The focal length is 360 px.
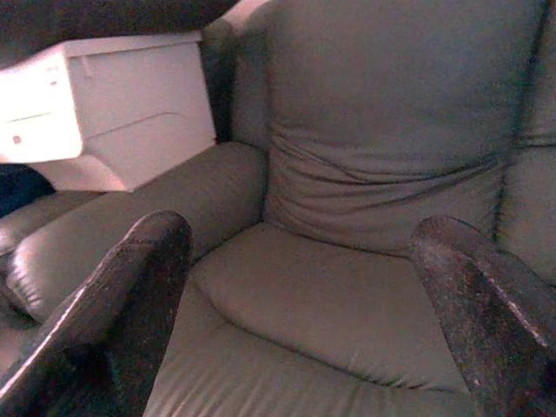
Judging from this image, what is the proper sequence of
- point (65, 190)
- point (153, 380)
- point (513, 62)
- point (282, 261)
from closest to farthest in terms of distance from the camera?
point (153, 380) → point (513, 62) → point (282, 261) → point (65, 190)

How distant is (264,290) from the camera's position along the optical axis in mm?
696

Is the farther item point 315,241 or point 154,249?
point 315,241

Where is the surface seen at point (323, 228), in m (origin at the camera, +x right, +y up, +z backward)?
(0.095, -0.047, -0.806)

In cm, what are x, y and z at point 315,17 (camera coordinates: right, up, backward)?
(7.0, 39.2, -73.0)

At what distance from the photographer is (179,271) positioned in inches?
3.57

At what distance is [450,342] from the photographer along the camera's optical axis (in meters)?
0.083

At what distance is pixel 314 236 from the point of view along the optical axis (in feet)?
2.712

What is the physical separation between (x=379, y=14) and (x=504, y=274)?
711 mm

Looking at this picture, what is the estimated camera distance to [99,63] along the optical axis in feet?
2.355

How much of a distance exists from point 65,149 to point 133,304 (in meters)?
0.825

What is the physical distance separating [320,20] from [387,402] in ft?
2.289

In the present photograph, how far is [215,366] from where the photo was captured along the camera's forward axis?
0.568 m

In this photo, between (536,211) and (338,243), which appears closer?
(536,211)

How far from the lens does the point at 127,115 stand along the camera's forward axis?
784 mm

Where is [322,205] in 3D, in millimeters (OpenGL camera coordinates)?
(92, 4, -803)

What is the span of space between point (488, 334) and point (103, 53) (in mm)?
846

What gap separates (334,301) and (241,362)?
0.642 feet

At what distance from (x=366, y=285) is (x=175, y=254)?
629mm

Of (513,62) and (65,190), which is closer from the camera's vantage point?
(513,62)

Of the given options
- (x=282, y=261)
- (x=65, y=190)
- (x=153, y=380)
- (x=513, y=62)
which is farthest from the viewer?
(x=65, y=190)

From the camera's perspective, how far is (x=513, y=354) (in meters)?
0.062

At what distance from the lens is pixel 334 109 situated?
74.9 centimetres
